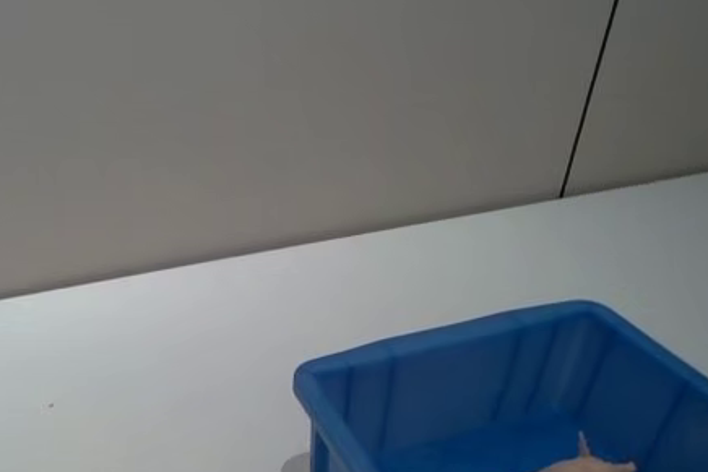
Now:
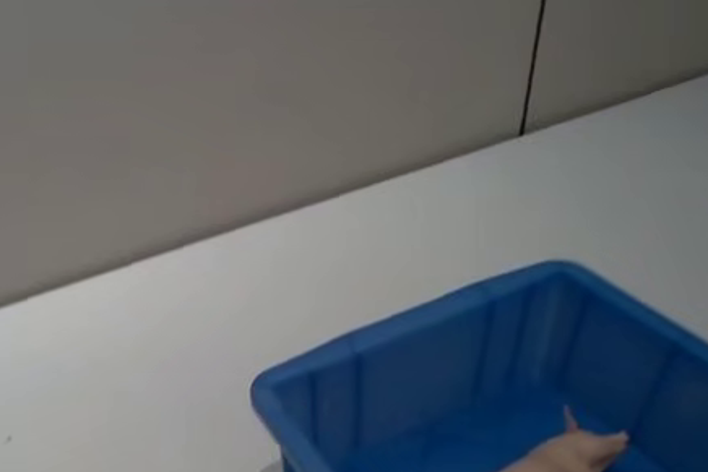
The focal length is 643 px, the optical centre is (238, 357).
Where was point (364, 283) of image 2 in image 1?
[399, 309]
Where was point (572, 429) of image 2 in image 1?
[584, 454]
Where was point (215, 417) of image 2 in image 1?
[249, 409]
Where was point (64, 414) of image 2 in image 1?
[109, 389]
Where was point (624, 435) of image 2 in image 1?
[632, 466]
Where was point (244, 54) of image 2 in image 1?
[313, 88]
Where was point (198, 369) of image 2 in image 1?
[238, 365]
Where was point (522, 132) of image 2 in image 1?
[561, 194]
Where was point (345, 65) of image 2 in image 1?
[403, 110]
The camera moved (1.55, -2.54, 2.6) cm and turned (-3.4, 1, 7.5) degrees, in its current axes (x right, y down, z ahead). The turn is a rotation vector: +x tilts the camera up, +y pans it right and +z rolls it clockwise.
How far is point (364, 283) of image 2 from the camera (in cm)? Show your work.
Same point in image 1: (399, 309)
Lens distortion: small
With the camera's turn undone = (399, 309) rotated by (3.4, -1, -7.5) degrees = (378, 251)
Disparity in y = 251 - 283 = -32 px
Pixels from centre = 251 - 357 = -106 px
Depth = (focal length * move down - pixels from centre * move ahead) / disparity = (643 * (-2.54) - (-106) * 2.6) / (-32) = (-1633.22 - (-275.6)) / (-32) = -1357.62 / (-32) = 42.4 cm
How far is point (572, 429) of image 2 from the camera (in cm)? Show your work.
Same point in image 1: (584, 454)
Lens distortion: small
With the camera's turn undone = (584, 454) rotated by (3.4, -1, -7.5) degrees = (575, 370)
Disparity in y = 370 - 429 = -59 px
Pixels from centre = 370 - 357 = 13 px
Depth = (focal length * move down - pixels from centre * move ahead) / disparity = (643 * (-2.54) - 13 * 2.6) / (-59) = (-1633.22 - 33.8) / (-59) = -1667.02 / (-59) = 28.3 cm
